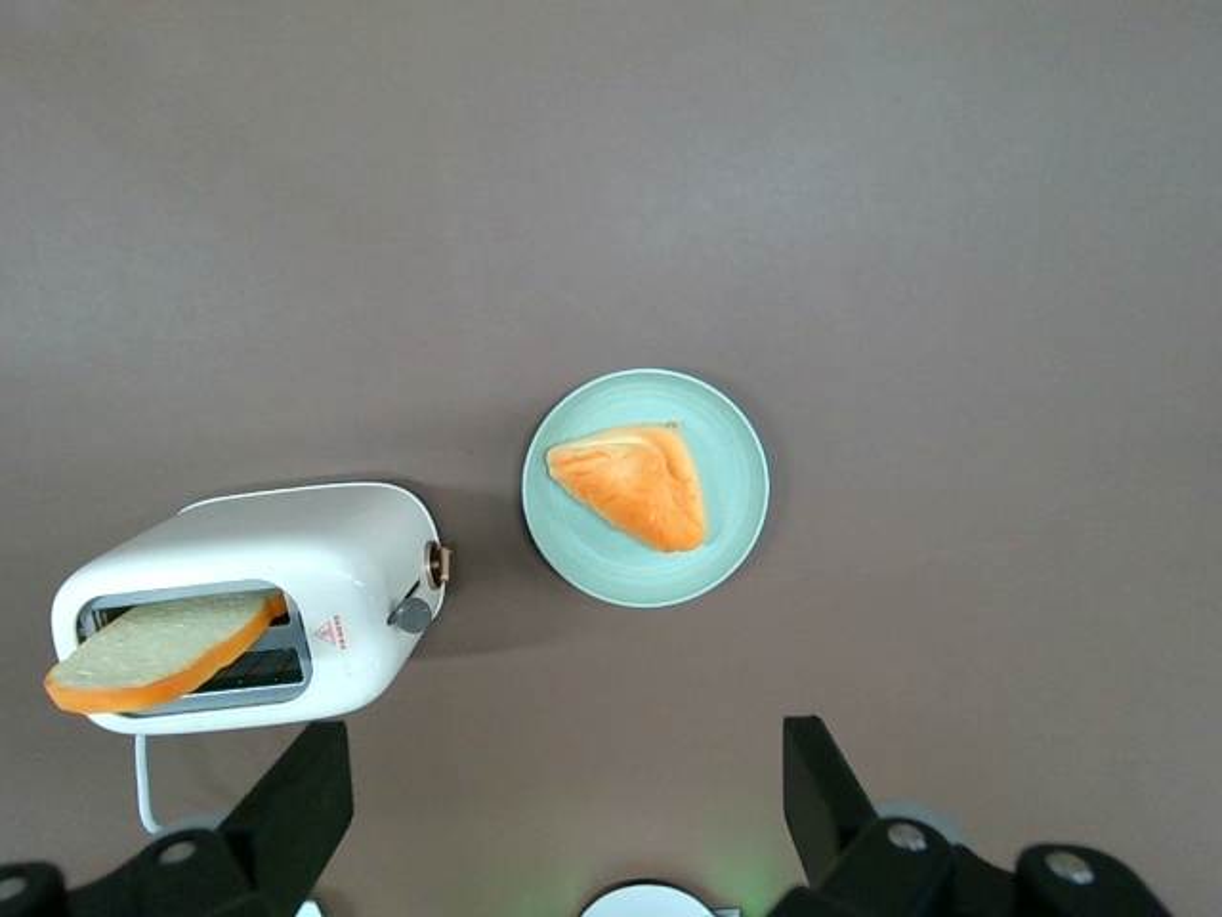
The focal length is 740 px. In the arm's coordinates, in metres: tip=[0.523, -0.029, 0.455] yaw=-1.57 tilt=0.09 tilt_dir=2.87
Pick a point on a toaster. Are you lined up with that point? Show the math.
Toaster: pixel (306, 541)
Where the gripper would land: (622, 405)
Offset right in the picture ~ -0.202 m
Offset up in the picture ~ -0.063 m
Picture right, in the arm's axes = (cos(yaw), sin(yaw)) = (cos(-1.57), sin(-1.57)) = (0.001, -1.000)
Picture up, in the arm's axes = (-sin(yaw), cos(yaw)) = (1.000, 0.001)
Move = offset right * picture right + offset up * picture up = -0.202 * (0.001, -1.000) + (-0.063) * (1.000, 0.001) = (-0.063, 0.202) m
Goal = tip + move = (0.523, -0.029) + (-0.063, 0.202) = (0.460, 0.173) m
Distance to move = sqrt((-0.063)**2 + 0.202**2) = 0.212 m
Lined up (within 0.02 m)? 0.212 >= 0.02, so no
